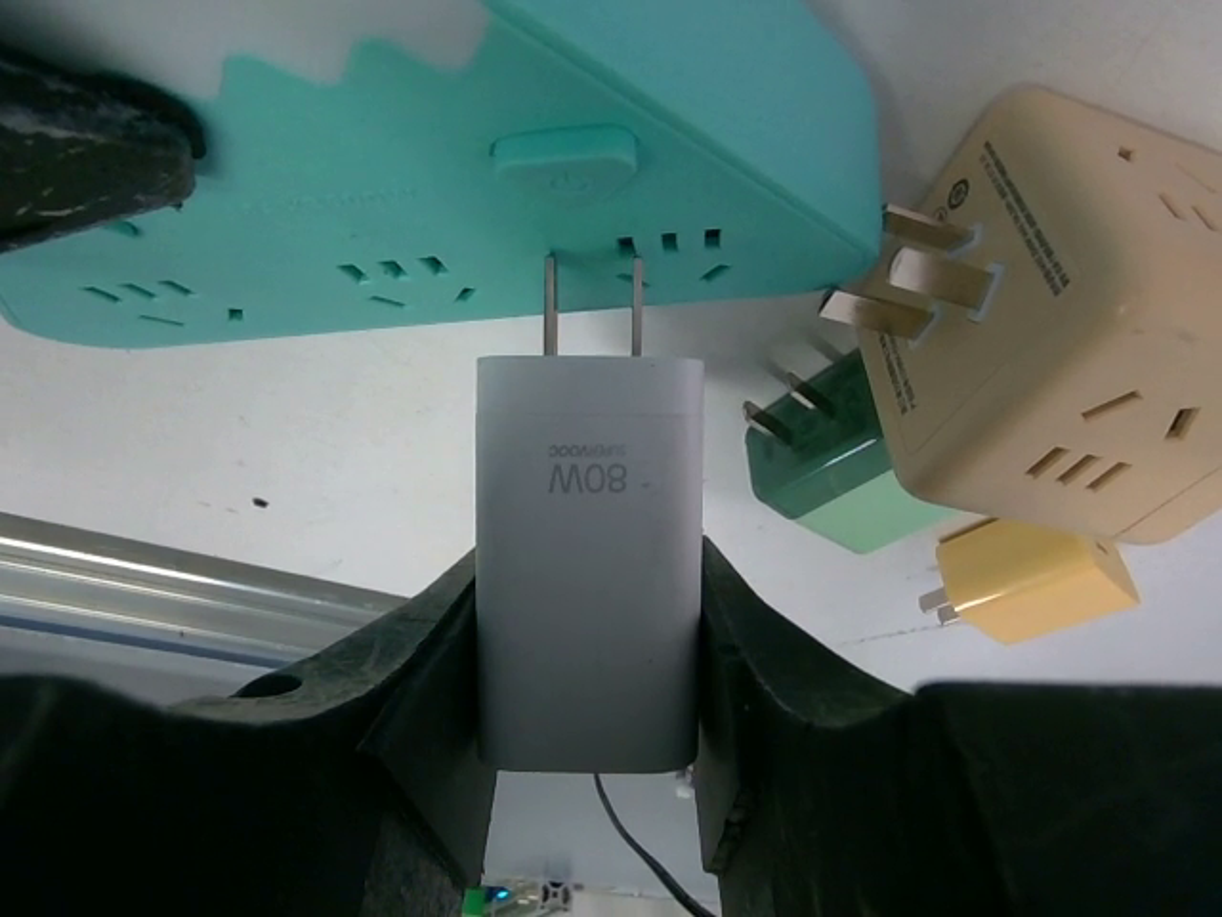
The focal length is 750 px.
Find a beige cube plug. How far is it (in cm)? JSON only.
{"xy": [1041, 348], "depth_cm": 10.4}
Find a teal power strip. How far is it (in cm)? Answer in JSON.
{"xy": [694, 138], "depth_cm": 8.6}
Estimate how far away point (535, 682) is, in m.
0.100
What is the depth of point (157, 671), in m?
0.326
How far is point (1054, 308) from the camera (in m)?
0.101
